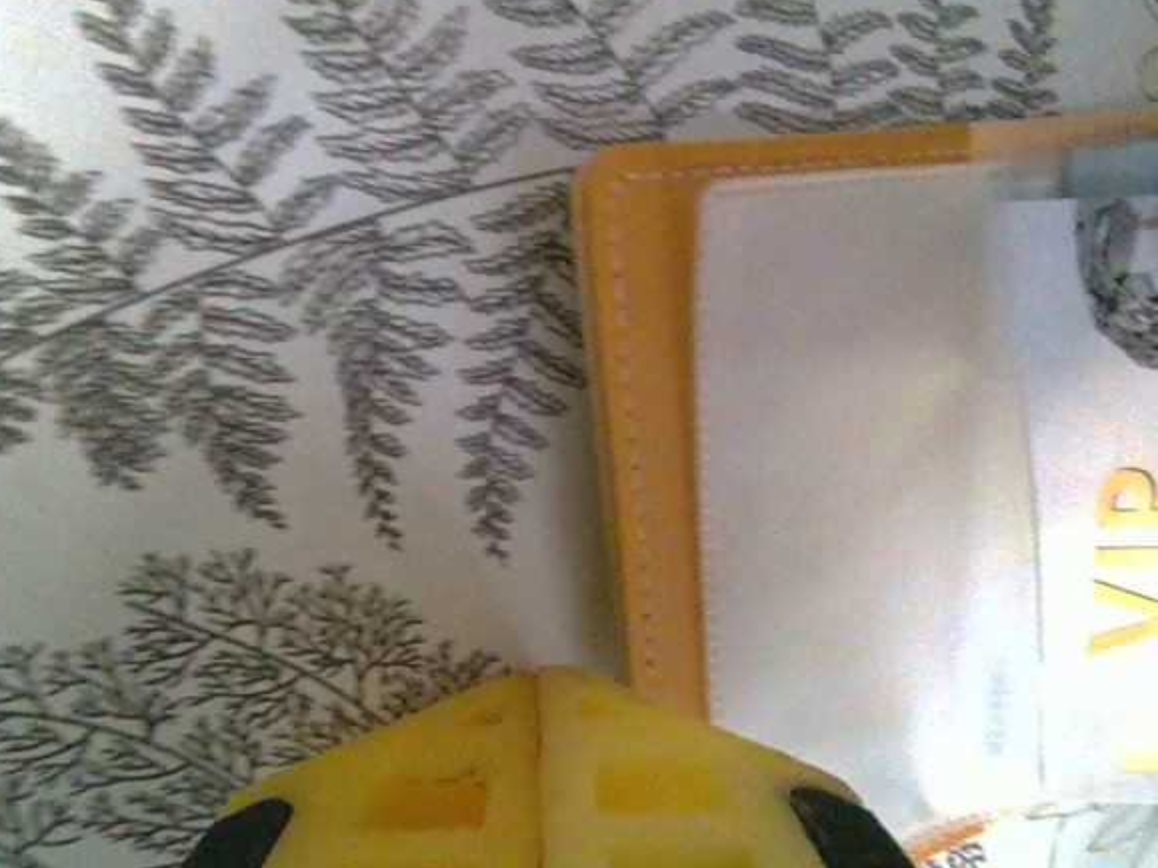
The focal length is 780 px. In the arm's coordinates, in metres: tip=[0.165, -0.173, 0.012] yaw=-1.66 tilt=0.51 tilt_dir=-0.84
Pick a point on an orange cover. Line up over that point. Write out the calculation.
Orange cover: at (635, 191)
Where the gripper would land: (535, 704)
Offset right in the image ≈ 0.011 m
Offset up in the image ≈ 0.060 m
Image right, in the arm's axes = (cos(yaw), sin(yaw)) = (cos(-1.66), sin(-1.66)) = (-0.089, -0.996)
Image up, in the arm's axes = (-sin(yaw), cos(yaw)) = (0.996, -0.089)
Move = offset right × image right + offset up × image up = 0.011 × (-0.089, -0.996) + 0.060 × (0.996, -0.089) = (0.059, -0.016) m
Target = tip + move = (0.165, -0.173) + (0.059, -0.016) = (0.224, -0.189) m
Length of the move = √(0.059² + (-0.016)²) = 0.061 m
Lined up already (within 0.02 m)? 0.061 ≥ 0.02, so no
